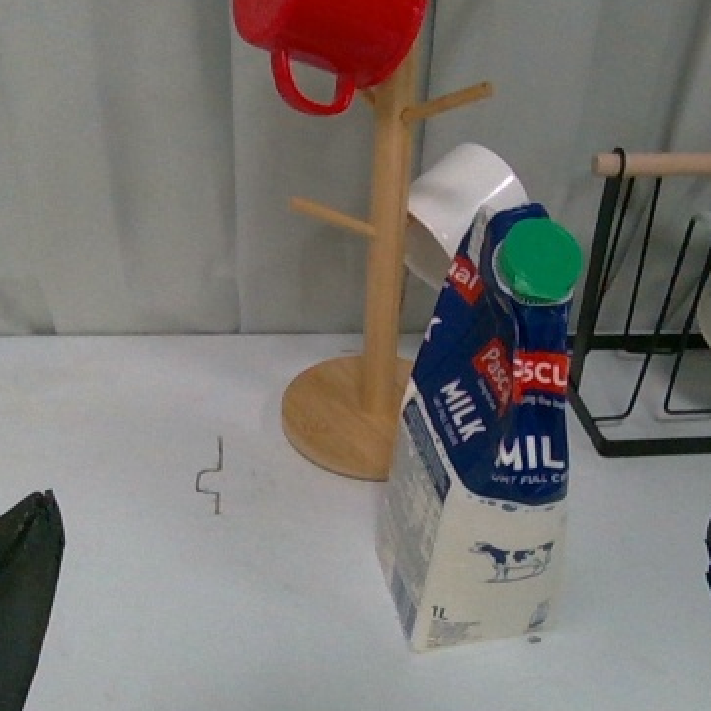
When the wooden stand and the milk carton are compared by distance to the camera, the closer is the milk carton.
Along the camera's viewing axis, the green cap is 28.0 cm out.
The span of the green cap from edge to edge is 2.9 cm.
